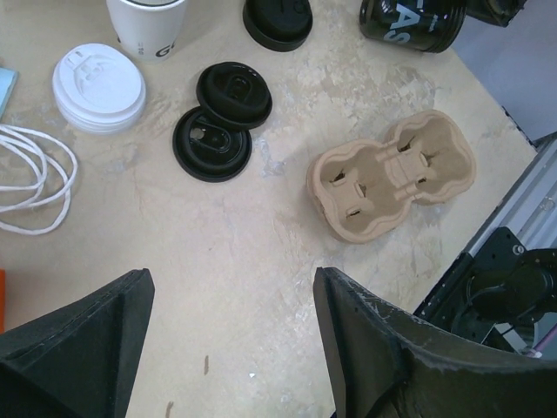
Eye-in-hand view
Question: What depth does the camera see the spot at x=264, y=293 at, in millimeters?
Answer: Roughly 410 millimeters.

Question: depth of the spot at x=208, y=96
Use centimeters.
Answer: Roughly 39.8 centimeters.

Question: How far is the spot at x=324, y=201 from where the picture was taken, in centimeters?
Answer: Roughly 38.8 centimeters.

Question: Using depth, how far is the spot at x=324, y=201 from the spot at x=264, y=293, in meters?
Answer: Roughly 0.121 meters.

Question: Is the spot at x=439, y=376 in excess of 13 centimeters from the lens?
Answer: Nope.

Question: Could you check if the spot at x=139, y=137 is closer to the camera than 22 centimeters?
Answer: Nope.

